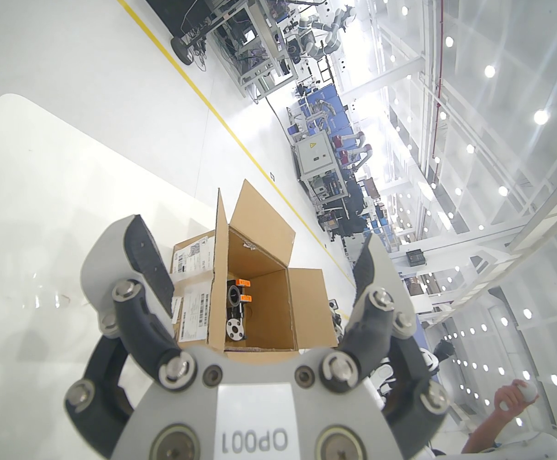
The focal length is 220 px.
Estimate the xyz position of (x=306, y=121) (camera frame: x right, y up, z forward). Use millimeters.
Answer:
(745, 2865, 5750)

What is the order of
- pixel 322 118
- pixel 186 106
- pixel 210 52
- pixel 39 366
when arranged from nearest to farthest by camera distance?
pixel 39 366 → pixel 186 106 → pixel 210 52 → pixel 322 118

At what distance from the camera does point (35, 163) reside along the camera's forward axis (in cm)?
29.6

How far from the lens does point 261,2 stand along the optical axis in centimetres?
256.2

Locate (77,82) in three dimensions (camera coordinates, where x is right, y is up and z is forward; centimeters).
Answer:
(-101.1, 74.0, 94.1)

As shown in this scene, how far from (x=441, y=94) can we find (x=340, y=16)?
3838mm

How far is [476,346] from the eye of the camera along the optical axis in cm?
646.9

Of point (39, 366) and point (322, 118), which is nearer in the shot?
point (39, 366)

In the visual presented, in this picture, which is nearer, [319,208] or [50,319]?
[50,319]

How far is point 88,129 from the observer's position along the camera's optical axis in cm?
95.9

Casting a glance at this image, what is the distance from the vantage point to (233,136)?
8.247 ft

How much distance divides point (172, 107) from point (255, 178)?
1.285 metres

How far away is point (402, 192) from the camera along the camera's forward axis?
694.0 centimetres

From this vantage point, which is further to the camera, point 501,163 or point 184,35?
point 501,163

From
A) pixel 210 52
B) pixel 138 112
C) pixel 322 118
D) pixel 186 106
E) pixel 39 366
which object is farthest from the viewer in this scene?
pixel 322 118

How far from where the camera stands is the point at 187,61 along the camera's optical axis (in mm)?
1941

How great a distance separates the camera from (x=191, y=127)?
1.769 meters

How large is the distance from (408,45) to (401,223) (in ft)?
16.331

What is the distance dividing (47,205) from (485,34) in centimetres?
601.9

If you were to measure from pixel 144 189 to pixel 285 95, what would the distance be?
22.482 feet

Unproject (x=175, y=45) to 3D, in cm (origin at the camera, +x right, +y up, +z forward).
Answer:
(-93.1, 167.6, 180.8)

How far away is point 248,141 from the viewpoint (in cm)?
290.2

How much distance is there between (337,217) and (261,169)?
3.116 metres
